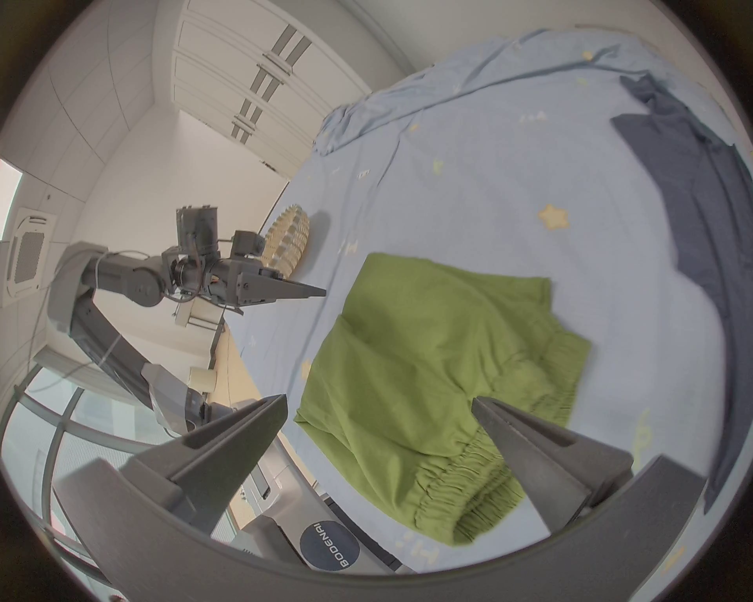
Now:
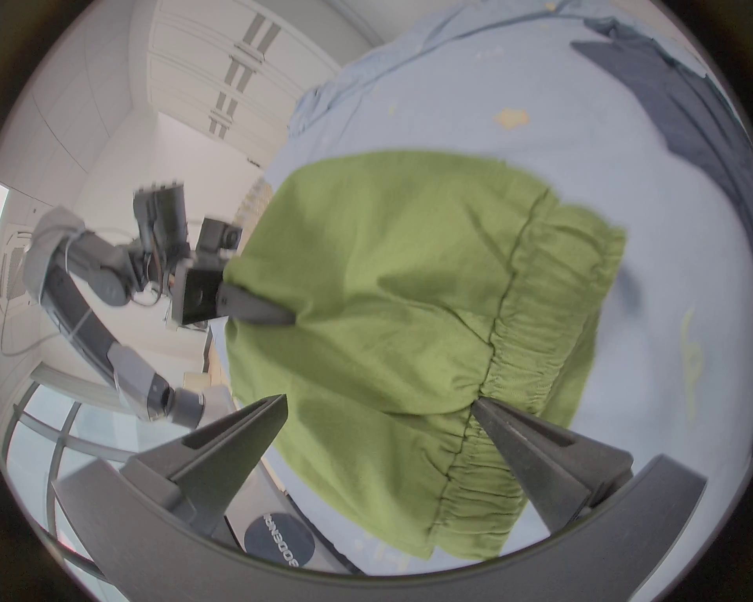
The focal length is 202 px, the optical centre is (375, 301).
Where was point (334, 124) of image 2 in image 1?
[371, 159]
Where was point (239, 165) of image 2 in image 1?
[259, 170]
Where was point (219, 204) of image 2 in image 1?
[236, 207]
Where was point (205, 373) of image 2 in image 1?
[211, 369]
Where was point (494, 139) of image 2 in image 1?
[536, 241]
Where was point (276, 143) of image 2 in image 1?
[298, 154]
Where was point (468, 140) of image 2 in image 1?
[514, 234]
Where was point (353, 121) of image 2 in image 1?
[394, 164]
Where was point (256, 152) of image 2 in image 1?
[278, 160]
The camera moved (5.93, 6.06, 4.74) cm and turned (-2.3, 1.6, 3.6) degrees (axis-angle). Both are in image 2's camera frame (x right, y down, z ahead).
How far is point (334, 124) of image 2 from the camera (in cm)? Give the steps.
Match in image 1: (371, 159)
Lens distortion: too large to triangulate
Depth by eye ≈ 43.1 cm
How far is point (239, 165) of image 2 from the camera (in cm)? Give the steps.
Match in image 1: (259, 170)
Lens distortion: too large to triangulate
Depth by eye ≈ 239.4 cm
